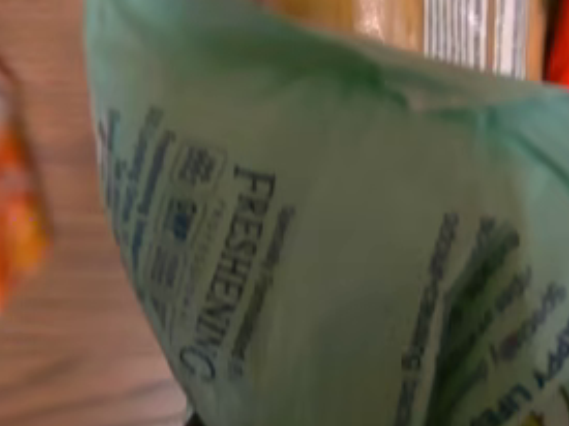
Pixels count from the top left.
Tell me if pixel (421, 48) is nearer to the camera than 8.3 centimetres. no
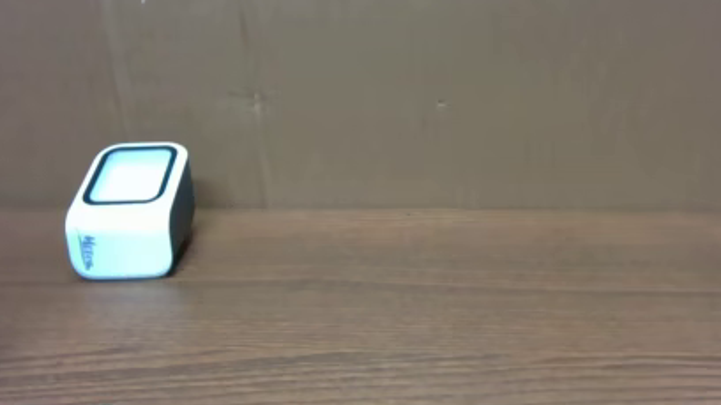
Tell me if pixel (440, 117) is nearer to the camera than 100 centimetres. yes
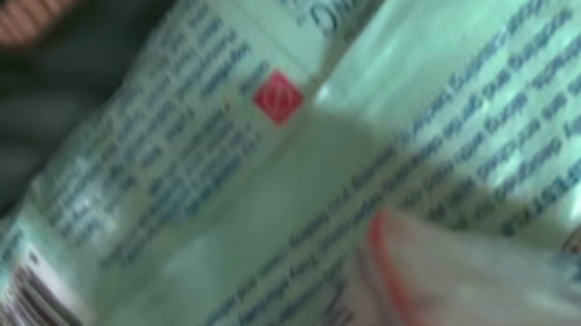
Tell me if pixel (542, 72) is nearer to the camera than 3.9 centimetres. no
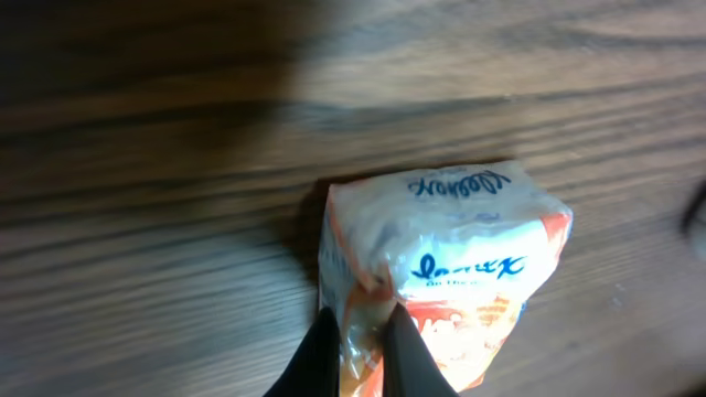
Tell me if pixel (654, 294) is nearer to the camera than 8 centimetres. no
